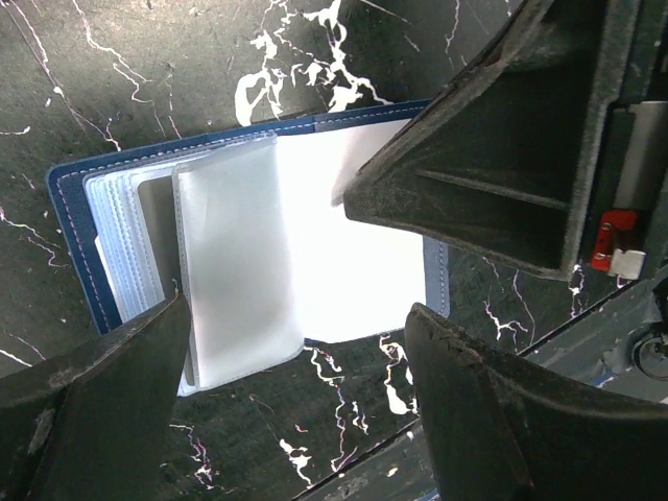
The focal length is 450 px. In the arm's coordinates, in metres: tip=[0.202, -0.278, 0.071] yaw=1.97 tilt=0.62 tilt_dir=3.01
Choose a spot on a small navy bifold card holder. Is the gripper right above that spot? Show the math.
Small navy bifold card holder: at (203, 216)
Going straight down, the gripper lands at: (266, 273)
Gap right in the image ≈ -0.024 m
Gap up in the image ≈ 0.026 m
Image right, in the arm's axes = (cos(yaw), sin(yaw)) = (cos(1.97), sin(1.97)) = (-0.389, 0.921)
Image up, in the arm's axes = (-sin(yaw), cos(yaw)) = (-0.921, -0.389)
Move = gap right × image right + gap up × image up = -0.024 × (-0.389, 0.921) + 0.026 × (-0.921, -0.389) = (-0.015, -0.032) m
New position = tip + move = (0.202, -0.278) + (-0.015, -0.032) = (0.187, -0.310) m
Distance to move = √((-0.015)² + (-0.032)²) = 0.035 m
Lined up (within 0.02 m)? 0.035 ≥ 0.02, so no
